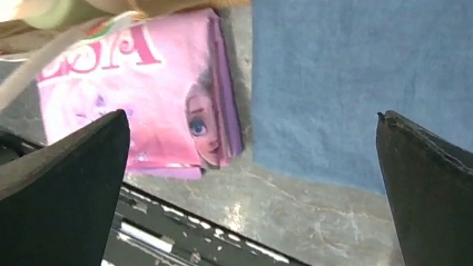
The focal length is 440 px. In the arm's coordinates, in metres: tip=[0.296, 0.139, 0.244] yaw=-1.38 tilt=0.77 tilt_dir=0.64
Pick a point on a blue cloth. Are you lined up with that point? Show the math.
Blue cloth: at (470, 43)
Where the gripper would land if it went straight down: (355, 46)
Error right in the picture ≈ 0.080 m
Error up in the picture ≈ 0.006 m
Picture right, in the arm's axes = (cos(yaw), sin(yaw)) = (cos(-1.38), sin(-1.38)) = (0.190, -0.982)
Picture up, in the arm's axes = (-sin(yaw), cos(yaw)) = (0.982, 0.190)
Move = error right × picture right + error up × picture up = 0.080 × (0.190, -0.982) + 0.006 × (0.982, 0.190) = (0.021, -0.077) m
Goal = tip + move = (0.296, 0.139) + (0.021, -0.077) = (0.317, 0.062) m
Length of the move = √(0.021² + (-0.077)²) = 0.080 m
Lined up (within 0.02 m)? 0.080 ≥ 0.02, so no
